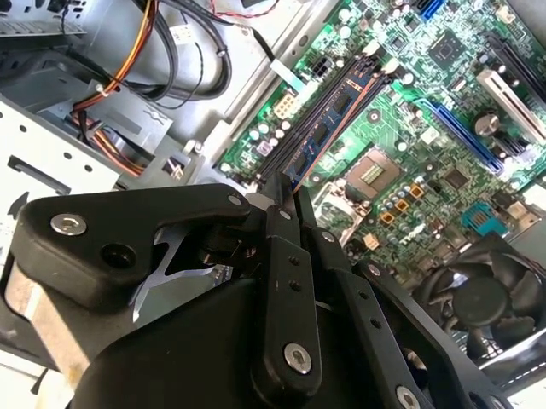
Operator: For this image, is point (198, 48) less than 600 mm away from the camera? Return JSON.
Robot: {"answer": true}
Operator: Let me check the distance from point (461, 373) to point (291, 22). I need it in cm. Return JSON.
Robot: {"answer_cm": 26.7}
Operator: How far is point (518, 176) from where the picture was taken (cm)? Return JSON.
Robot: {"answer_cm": 32.0}
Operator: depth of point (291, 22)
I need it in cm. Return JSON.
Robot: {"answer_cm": 26.9}
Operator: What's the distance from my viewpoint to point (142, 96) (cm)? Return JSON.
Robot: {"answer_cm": 24.2}
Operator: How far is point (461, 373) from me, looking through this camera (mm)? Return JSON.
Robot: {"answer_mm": 82}
